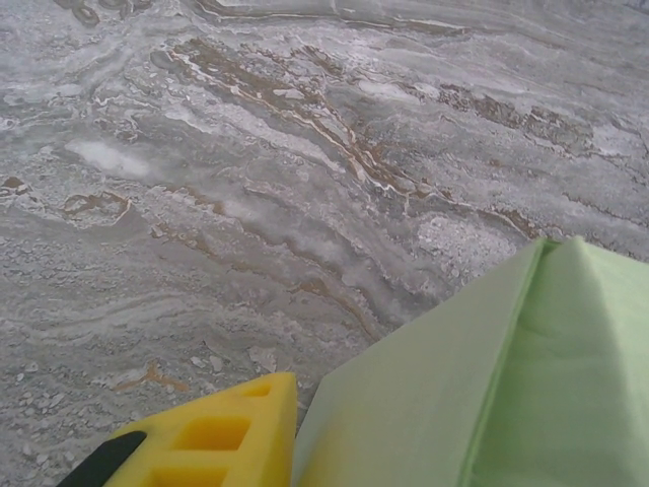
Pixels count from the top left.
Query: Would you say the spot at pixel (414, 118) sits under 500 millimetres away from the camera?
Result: yes
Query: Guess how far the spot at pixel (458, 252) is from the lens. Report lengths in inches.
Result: about 7.3 inches
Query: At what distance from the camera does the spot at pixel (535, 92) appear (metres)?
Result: about 0.290 metres
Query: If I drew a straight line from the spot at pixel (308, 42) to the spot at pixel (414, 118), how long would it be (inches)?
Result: about 3.2 inches
